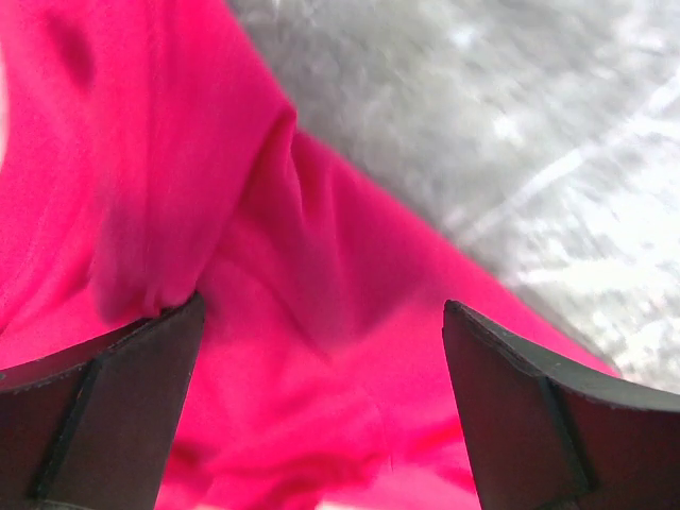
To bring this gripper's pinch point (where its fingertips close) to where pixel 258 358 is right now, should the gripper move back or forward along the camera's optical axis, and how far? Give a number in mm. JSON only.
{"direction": "forward", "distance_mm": 24}

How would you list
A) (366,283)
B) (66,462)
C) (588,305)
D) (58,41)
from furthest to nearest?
(588,305), (366,283), (58,41), (66,462)

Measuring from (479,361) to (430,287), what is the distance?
65mm

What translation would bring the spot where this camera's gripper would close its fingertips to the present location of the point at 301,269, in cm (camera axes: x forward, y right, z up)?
(0.5, -0.8, 1.3)

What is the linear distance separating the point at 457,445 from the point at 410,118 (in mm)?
184

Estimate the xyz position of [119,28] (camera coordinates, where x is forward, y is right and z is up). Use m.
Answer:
(0.105, -0.056, 0.059)

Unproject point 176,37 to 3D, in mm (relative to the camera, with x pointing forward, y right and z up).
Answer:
(109, -43, 58)

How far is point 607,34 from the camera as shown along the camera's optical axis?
13.7 centimetres

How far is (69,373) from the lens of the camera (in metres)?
0.079

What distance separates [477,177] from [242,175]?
89 millimetres

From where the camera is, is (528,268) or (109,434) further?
(528,268)

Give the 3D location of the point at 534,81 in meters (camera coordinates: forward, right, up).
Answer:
(0.141, 0.067, 0.061)

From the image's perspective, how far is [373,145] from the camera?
144 millimetres

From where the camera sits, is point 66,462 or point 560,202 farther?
point 560,202

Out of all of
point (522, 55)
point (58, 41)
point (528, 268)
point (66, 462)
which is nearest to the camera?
point (66, 462)

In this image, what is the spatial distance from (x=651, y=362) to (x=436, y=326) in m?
0.180

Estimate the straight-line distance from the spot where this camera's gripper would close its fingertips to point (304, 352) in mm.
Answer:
36

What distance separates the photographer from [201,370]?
0.172 meters

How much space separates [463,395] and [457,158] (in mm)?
83

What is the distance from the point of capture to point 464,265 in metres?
0.177

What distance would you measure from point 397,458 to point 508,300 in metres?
0.110

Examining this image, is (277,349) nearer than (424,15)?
No

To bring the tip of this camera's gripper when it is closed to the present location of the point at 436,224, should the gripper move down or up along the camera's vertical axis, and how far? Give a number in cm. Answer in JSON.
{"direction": "up", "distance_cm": 3.1}

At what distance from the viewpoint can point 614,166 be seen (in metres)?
0.168

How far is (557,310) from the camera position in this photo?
0.215 m

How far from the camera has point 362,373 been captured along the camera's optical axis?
189 millimetres

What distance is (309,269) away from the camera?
0.506 feet
